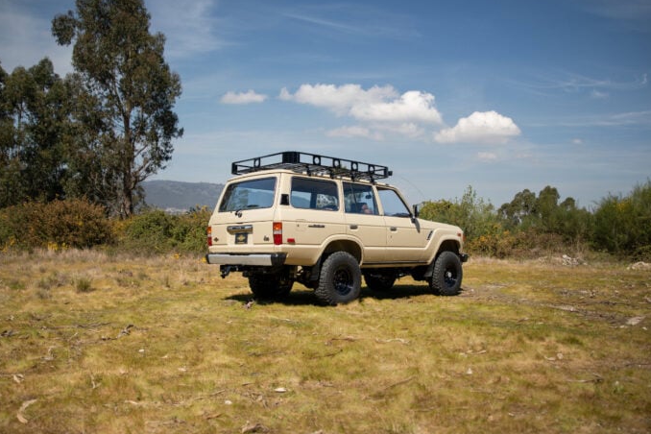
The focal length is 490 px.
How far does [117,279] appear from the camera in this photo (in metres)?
10.1

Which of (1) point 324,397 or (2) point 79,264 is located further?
(2) point 79,264

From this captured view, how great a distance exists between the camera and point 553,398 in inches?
144

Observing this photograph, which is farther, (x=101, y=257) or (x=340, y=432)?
(x=101, y=257)

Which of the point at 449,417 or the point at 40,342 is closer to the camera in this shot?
the point at 449,417

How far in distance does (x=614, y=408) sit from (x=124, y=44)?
3426cm

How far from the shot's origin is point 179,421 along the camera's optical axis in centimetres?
339

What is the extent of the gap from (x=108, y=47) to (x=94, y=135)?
222 inches

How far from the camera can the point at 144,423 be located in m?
3.35

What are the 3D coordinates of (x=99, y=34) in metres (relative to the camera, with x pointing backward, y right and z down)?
(-31.72, -14.61, -11.83)

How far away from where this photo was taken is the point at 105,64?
101ft

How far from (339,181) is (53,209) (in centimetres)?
1415

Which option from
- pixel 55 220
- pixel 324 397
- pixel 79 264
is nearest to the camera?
pixel 324 397

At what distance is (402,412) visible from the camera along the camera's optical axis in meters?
3.50

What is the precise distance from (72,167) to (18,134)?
28.8 feet

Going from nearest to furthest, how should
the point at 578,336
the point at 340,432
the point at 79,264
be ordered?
1. the point at 340,432
2. the point at 578,336
3. the point at 79,264

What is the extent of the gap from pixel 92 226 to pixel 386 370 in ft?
54.0

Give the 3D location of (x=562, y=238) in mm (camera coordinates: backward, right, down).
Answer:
(-19380, 9457, 864)

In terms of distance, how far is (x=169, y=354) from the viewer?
4.99m

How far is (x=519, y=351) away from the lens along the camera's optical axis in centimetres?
492

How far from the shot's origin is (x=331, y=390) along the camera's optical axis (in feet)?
13.1

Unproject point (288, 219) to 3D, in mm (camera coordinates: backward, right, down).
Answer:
(-7043, -530, 35)

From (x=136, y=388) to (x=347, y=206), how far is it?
473 cm
